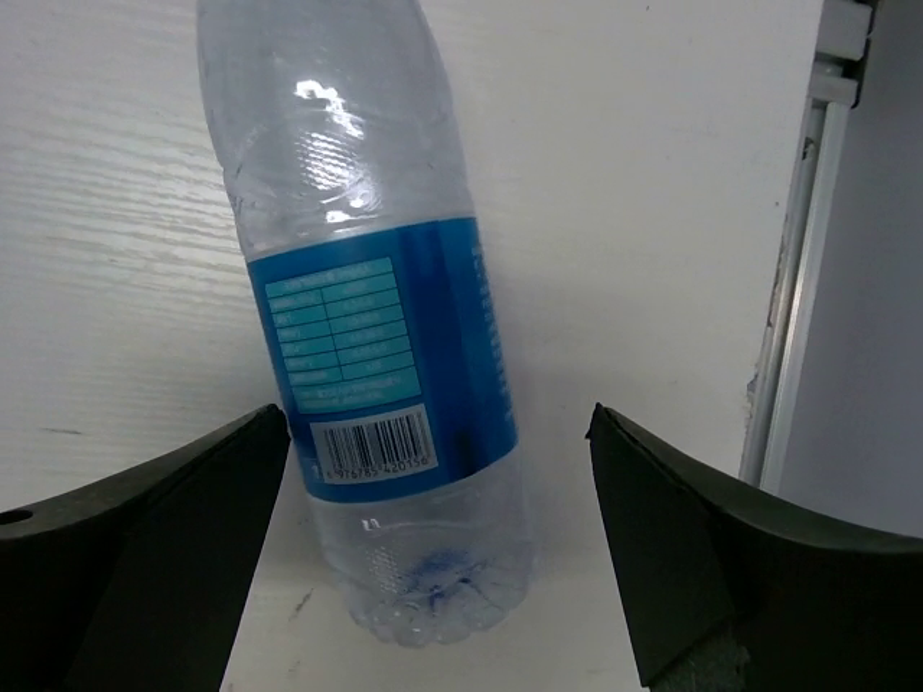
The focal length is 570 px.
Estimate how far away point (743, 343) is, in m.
0.223
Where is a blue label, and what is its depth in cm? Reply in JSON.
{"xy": [380, 325], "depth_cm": 13.3}
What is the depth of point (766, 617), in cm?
6.4
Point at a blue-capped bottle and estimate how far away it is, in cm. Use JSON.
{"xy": [328, 97], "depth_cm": 13.4}
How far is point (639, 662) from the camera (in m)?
0.110
